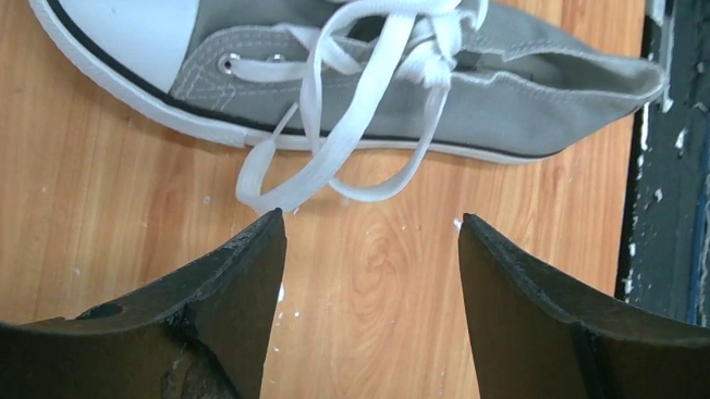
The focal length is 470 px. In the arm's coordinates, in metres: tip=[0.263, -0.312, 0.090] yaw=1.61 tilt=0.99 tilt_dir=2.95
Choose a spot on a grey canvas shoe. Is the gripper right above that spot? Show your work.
Grey canvas shoe: pixel (280, 44)
Where the gripper would land: (315, 212)
Gap right in the image ≈ -0.026 m
Gap up in the image ≈ 0.063 m
Image right, in the arm's axes = (cos(yaw), sin(yaw)) = (cos(1.61), sin(1.61)) = (-0.039, 0.999)
Image up, in the arm's axes = (-sin(yaw), cos(yaw)) = (-0.999, -0.039)
Move = gap right × image right + gap up × image up = -0.026 × (-0.039, 0.999) + 0.063 × (-0.999, -0.039) = (-0.062, -0.028) m
New position = tip + move = (0.263, -0.312) + (-0.062, -0.028) = (0.201, -0.340) m
Length of the move = √((-0.062)² + (-0.028)²) = 0.068 m
Lined up (within 0.02 m)? 0.068 ≥ 0.02, so no
